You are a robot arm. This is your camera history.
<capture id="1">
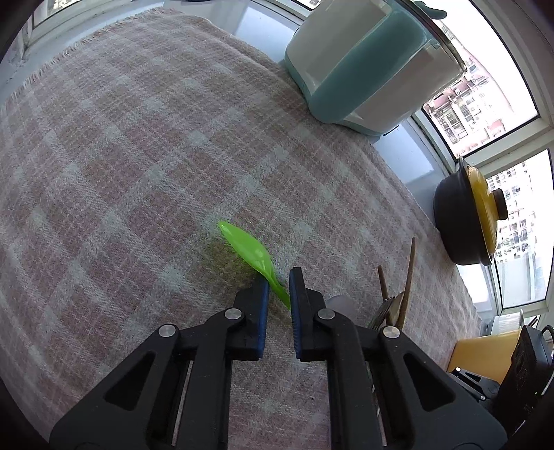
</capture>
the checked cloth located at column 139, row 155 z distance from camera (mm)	111
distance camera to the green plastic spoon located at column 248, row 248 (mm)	113
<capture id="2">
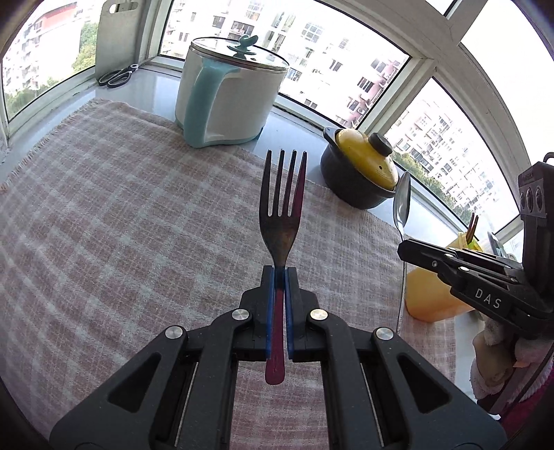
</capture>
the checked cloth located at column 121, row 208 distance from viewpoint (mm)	203
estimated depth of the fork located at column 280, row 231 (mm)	135
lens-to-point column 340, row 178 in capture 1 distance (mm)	177
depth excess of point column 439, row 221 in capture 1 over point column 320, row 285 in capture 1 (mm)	106
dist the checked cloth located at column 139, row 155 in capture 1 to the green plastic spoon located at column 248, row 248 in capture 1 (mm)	91
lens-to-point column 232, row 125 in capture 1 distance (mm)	146
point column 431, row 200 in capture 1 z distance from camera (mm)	267
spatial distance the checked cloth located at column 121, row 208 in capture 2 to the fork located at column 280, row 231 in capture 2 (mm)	199
